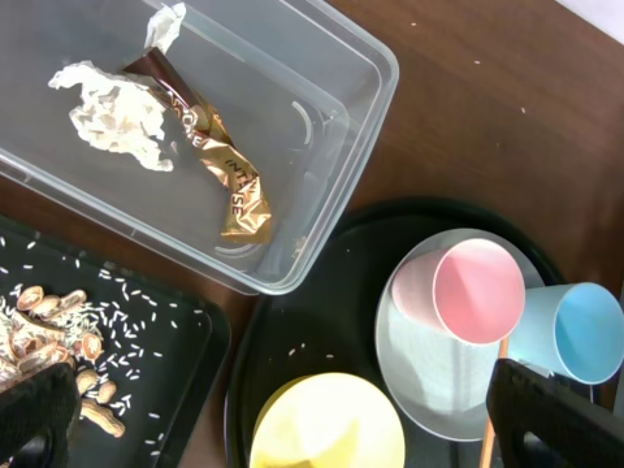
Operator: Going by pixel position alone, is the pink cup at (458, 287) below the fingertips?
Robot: No.
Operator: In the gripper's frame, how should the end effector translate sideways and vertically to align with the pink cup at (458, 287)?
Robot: Right by 13.1 cm; down by 10.6 cm.
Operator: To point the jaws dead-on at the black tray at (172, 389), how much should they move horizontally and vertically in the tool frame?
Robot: Left by 8.8 cm; down by 17.9 cm.
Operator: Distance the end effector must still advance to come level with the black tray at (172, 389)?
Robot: 16.9 cm.
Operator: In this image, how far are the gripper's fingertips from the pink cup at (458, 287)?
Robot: 26.2 cm.
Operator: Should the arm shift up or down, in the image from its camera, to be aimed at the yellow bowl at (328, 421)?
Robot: Down.
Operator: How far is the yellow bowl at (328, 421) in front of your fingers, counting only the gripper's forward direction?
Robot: 17.6 cm.
